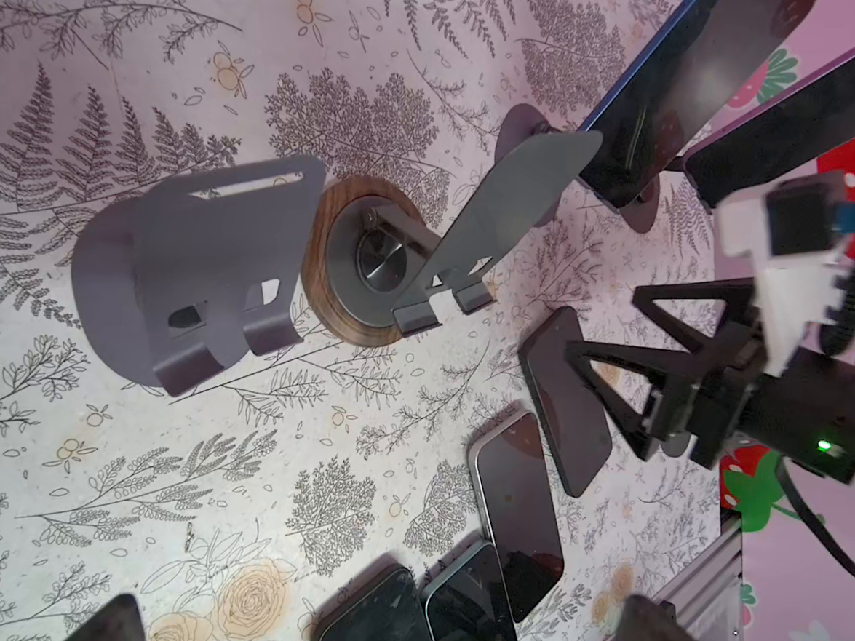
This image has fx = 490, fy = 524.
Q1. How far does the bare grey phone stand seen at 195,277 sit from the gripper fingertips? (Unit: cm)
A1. Something like 11.1 centimeters.

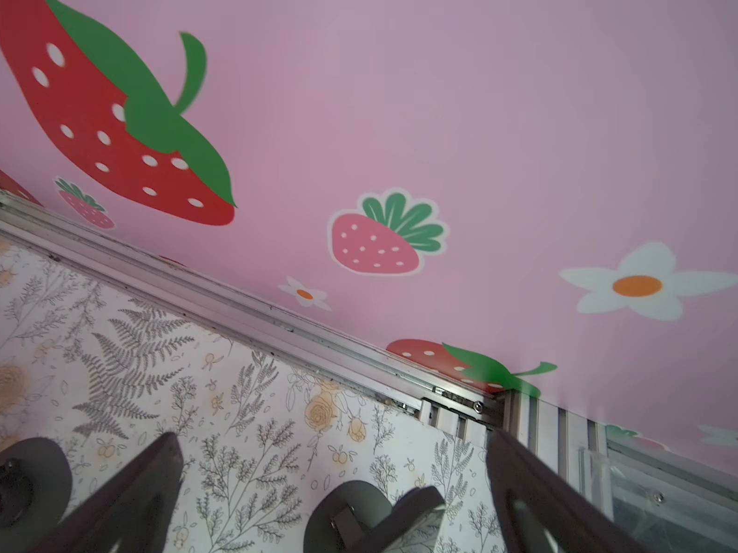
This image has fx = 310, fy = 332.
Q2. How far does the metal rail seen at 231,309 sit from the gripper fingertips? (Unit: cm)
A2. Something like 30.0 centimeters.

